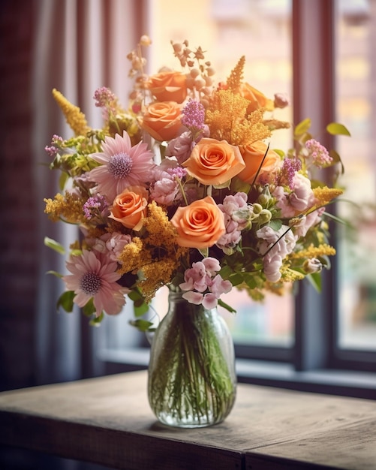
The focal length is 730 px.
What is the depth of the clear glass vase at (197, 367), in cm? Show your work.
Opposite edges: (175, 289), (174, 426)
Physical size ≈ 26.3 cm
Size in pixels = √((175 - 174)² + (426 - 289)²) = 137 px
Distance from the camera = focal length × physical size / size in pixels = 730 × 26.3 / 137 = 140.1 cm
